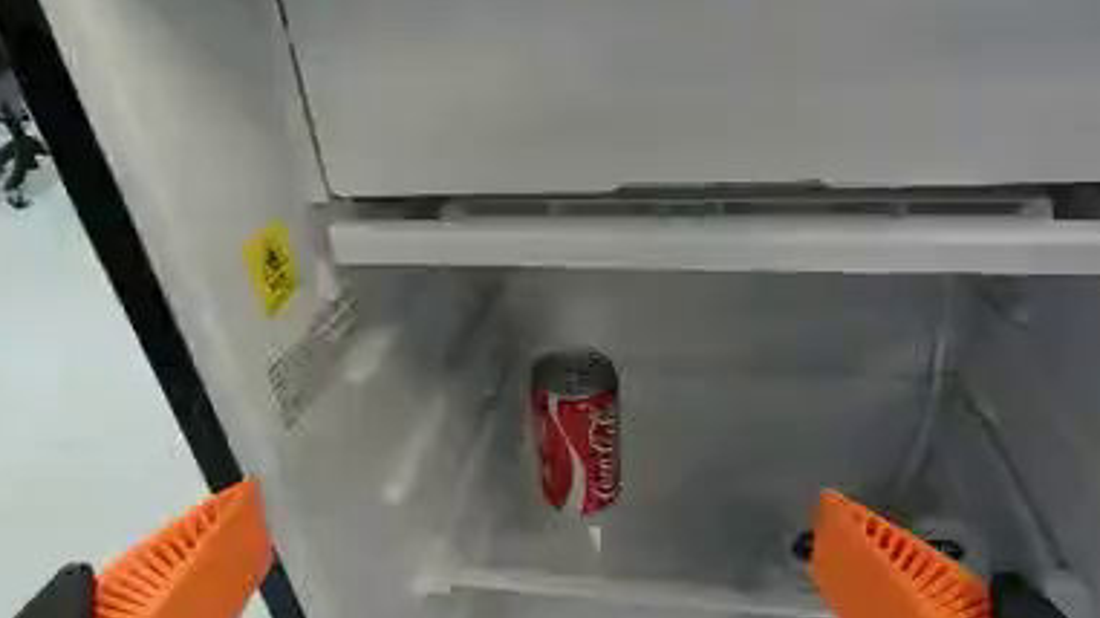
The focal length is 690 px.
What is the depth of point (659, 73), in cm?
24.8
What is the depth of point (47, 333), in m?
1.583
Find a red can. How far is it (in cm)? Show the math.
Location: (578, 431)
Endpoints: (575, 350), (575, 509)
Size in the image = 509 − 350 = 159 px
Real size ≈ 11.0 cm
Distance from the camera = focal length × real size / size in the image = 690 × 11.0 / 159 = 47.7 cm
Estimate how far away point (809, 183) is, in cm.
26.6
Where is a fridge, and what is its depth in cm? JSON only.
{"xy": [780, 10], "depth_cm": 23.1}
